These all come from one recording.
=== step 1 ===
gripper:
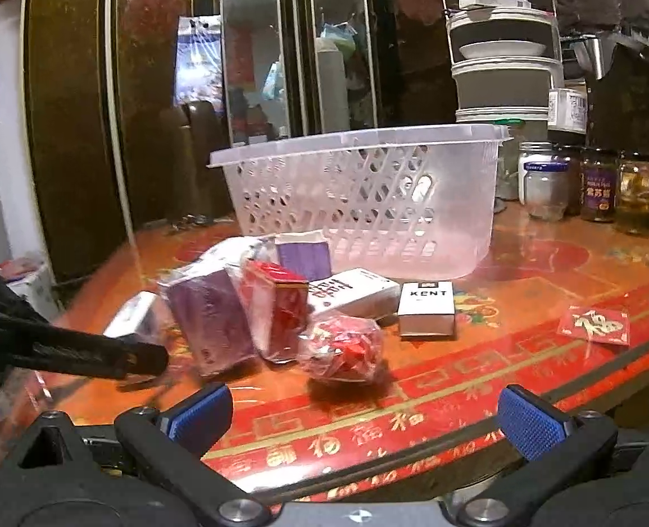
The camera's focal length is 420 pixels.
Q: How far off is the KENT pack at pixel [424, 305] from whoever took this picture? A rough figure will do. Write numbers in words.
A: Two hundred sixty-five millimetres.
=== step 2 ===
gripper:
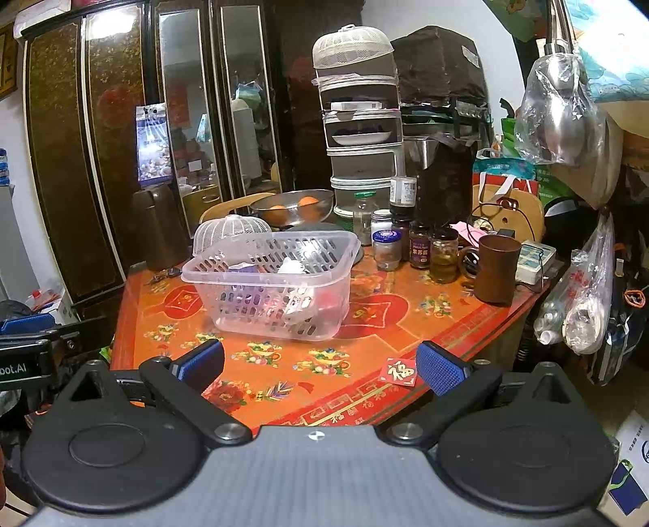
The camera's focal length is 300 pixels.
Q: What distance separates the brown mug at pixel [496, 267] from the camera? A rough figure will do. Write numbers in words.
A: Four hundred seventy-seven millimetres.
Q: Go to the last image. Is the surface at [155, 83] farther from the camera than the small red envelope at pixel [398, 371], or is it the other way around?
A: The surface at [155, 83].
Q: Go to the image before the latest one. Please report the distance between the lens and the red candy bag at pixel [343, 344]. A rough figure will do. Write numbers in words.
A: Two hundred three millimetres.
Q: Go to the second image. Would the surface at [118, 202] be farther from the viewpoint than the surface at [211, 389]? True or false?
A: True.
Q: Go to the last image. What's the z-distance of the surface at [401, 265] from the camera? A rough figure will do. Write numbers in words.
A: Six hundred ninety millimetres.
